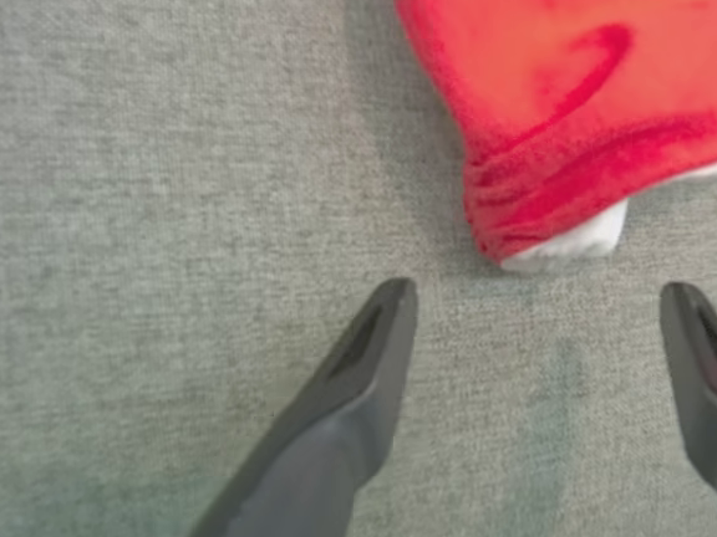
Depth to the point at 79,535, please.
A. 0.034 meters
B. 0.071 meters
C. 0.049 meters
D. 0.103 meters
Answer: D
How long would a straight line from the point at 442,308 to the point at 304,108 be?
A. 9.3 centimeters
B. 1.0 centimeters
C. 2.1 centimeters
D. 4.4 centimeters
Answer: D
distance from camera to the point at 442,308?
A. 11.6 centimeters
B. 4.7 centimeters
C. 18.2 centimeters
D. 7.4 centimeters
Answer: A
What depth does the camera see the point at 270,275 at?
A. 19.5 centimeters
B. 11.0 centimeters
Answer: B
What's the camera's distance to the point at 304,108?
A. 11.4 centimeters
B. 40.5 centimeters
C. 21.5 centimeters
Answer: A
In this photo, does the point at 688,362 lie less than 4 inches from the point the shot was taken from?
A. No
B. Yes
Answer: B
